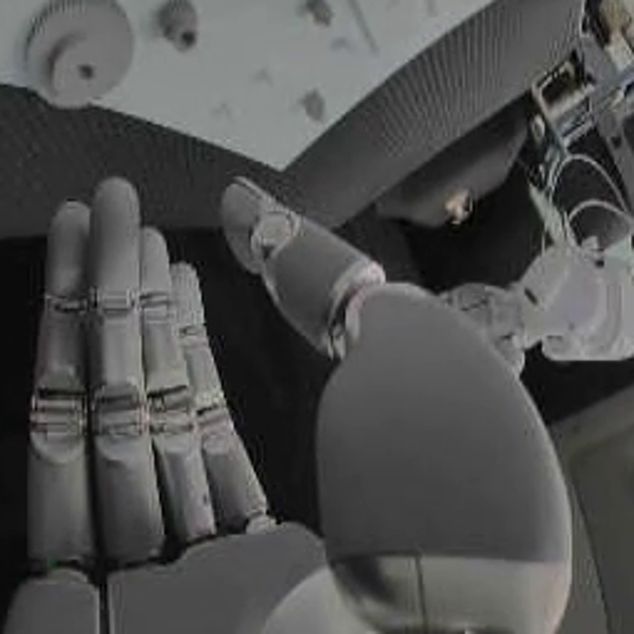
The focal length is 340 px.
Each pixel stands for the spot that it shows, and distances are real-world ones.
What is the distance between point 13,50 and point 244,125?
0.686 ft

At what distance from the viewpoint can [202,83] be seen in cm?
21.9

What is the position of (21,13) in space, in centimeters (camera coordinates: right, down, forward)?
(-13.7, -12.2, 9.6)

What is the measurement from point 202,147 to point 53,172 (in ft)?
0.454

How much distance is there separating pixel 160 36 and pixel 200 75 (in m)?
0.049

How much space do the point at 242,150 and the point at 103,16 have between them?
21.0 cm

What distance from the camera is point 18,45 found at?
0.108 m

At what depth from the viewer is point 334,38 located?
0.817 feet

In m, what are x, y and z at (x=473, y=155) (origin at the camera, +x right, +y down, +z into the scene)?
(0.635, -0.517, 1.229)

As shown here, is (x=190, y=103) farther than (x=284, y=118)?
No

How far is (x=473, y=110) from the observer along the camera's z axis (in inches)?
22.25

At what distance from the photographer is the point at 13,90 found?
4.95 inches

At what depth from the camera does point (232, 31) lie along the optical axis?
192 mm

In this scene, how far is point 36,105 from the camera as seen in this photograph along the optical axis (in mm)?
145

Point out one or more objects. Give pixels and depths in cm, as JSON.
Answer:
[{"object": "gear", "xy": [73, 50], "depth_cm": 11.7}]

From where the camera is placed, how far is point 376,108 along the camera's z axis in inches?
15.82

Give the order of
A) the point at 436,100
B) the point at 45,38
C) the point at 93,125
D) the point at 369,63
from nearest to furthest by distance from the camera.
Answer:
the point at 45,38
the point at 93,125
the point at 369,63
the point at 436,100

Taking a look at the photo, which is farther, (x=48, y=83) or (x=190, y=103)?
(x=190, y=103)
